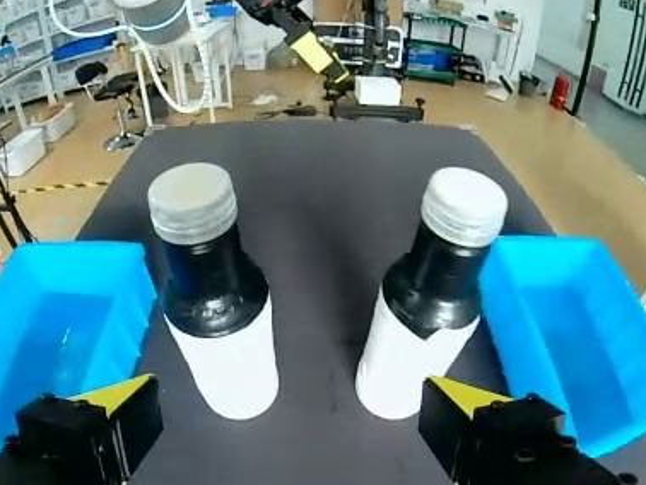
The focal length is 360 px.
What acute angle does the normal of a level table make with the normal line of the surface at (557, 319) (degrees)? 2°
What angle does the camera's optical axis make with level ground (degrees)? 42°
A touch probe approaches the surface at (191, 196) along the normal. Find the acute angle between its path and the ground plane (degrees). 86°
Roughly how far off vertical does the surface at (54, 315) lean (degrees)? 88°
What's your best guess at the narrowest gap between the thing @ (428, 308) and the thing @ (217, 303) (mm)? 58 mm
